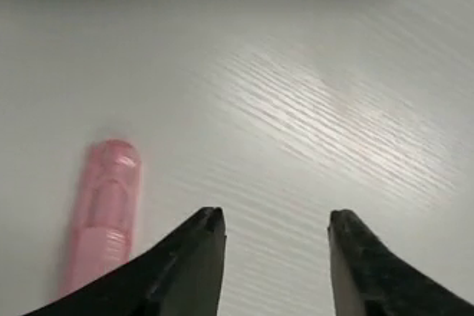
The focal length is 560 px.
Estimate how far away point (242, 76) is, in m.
0.275
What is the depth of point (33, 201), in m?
0.241
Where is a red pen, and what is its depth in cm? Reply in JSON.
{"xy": [109, 184], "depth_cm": 24.1}
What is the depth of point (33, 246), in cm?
24.1
